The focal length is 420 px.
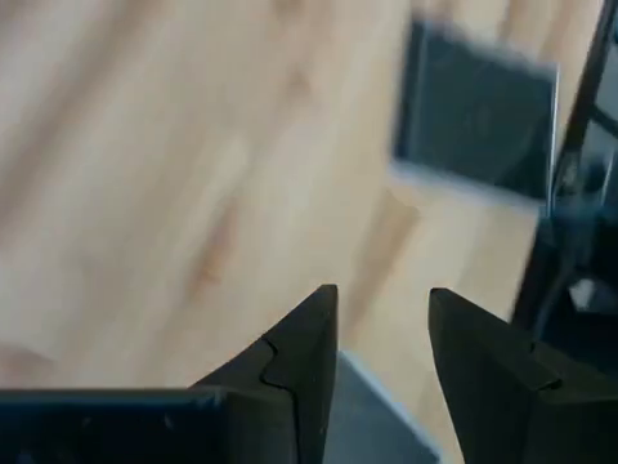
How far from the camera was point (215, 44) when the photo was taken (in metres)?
0.284

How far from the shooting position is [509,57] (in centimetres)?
36.2

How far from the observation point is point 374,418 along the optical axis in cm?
28.1

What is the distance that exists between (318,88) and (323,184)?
0.233ft

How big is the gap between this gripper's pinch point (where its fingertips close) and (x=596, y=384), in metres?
0.055

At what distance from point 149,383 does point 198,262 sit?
2.92 inches

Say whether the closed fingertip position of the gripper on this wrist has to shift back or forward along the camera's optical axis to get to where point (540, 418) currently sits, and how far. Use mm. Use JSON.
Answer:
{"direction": "back", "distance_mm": 53}

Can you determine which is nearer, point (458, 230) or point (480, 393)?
point (480, 393)

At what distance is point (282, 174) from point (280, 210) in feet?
0.082

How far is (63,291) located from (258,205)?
0.391ft

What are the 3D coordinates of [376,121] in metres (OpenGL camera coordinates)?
(0.052, 0.083, -0.314)

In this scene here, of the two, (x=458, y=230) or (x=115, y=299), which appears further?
(x=458, y=230)

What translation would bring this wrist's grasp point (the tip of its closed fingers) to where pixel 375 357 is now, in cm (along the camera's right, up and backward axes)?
(2.5, -6.9, -18.3)

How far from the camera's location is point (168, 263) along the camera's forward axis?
26.0 cm

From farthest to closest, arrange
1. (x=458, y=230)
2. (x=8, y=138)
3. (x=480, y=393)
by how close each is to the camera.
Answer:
(x=458, y=230) → (x=8, y=138) → (x=480, y=393)

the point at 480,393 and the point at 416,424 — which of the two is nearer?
the point at 480,393

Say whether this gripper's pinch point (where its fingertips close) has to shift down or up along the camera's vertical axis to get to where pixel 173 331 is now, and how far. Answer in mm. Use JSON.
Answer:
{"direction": "down", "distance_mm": 39}

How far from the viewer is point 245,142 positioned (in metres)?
0.283

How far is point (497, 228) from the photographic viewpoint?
33.5 cm

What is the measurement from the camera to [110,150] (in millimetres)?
258

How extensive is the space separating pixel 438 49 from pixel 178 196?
240mm

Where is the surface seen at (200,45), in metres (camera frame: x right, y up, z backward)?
(-0.070, 0.122, -0.281)

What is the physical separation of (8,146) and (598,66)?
1.645ft

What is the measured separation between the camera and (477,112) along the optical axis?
34.2cm

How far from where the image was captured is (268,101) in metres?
0.291

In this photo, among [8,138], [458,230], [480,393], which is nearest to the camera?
[480,393]

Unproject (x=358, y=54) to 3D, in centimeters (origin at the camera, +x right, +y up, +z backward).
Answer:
(3.8, 13.5, -31.6)
